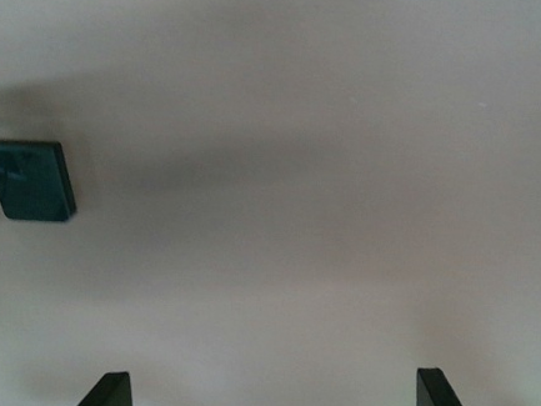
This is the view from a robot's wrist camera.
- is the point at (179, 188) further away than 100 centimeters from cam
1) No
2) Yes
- 1) No
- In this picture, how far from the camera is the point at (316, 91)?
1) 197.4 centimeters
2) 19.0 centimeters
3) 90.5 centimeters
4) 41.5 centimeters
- 4) 41.5 centimeters
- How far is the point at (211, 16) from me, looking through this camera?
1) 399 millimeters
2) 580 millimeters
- 1) 399 millimeters
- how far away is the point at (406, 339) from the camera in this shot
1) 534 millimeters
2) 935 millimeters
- 1) 534 millimeters
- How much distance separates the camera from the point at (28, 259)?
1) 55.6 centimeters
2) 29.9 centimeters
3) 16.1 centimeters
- 1) 55.6 centimeters
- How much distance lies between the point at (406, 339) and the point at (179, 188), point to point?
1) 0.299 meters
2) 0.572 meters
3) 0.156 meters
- 1) 0.299 meters
